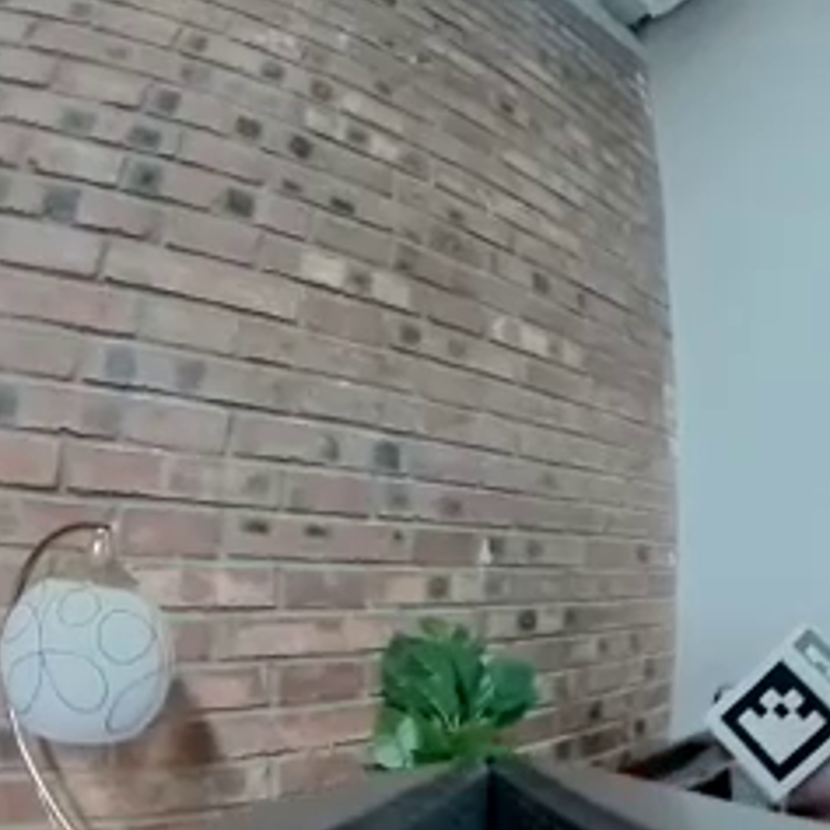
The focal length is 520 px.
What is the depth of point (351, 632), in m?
0.66
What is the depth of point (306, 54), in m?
0.65
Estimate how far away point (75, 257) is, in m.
0.48
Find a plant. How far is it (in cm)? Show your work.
Pixel: (457, 695)
Opposite edges: (383, 695), (534, 695)
Apparent size = 534 - 383 = 151 px
Physical size ≈ 17.9 cm
Distance from the camera = focal length * physical size / apparent size = 520 * 17.9 / 151 = 61.6 cm
